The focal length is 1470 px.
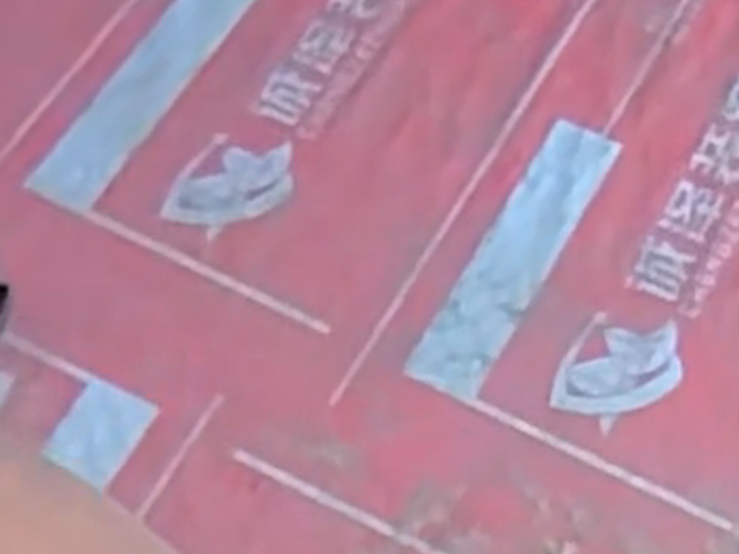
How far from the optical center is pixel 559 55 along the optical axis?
1800mm

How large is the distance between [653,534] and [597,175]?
442mm

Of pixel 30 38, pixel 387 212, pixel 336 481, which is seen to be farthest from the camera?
pixel 30 38

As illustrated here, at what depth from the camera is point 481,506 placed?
1.555 m

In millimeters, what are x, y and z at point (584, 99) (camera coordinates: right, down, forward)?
(261, -216, 1764)

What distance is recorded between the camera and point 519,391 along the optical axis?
5.272 ft

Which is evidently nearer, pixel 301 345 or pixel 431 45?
pixel 301 345

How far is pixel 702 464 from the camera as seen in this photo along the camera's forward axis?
1548 millimetres

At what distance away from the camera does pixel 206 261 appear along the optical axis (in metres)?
1.722

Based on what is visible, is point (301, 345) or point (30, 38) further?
point (30, 38)

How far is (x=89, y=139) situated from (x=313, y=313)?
14.85 inches

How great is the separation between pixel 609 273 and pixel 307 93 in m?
0.455

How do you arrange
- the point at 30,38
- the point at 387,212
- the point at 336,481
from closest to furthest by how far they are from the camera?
the point at 336,481 → the point at 387,212 → the point at 30,38

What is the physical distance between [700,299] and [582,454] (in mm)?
231

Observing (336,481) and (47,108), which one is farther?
(47,108)

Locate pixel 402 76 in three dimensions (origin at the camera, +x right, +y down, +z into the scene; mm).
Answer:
(41, -250, 1837)

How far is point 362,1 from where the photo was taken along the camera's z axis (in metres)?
1.905

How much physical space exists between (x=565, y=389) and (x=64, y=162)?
0.671m

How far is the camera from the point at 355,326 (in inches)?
65.03

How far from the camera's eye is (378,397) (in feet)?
5.308

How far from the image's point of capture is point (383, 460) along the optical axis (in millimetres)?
1581

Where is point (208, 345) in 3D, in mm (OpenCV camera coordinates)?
(-176, 76, 1659)

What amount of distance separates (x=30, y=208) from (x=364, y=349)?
1.480ft
